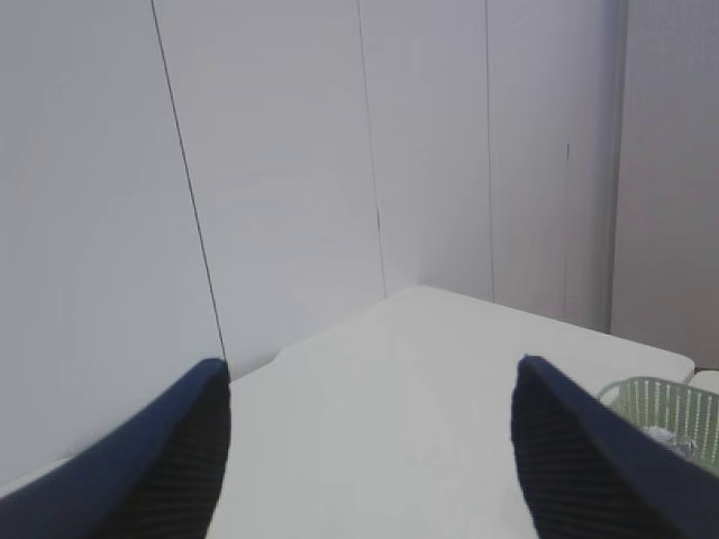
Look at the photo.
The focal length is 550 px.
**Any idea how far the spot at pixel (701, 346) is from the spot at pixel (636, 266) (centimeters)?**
Looks like 33.9cm.

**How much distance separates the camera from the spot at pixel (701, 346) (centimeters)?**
About 187.9cm from the camera.

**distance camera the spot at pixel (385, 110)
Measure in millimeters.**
Depth: 1152mm.

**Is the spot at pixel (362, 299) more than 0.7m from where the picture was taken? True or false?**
True

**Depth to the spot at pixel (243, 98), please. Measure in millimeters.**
It's about 945mm away.

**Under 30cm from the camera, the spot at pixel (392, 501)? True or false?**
False

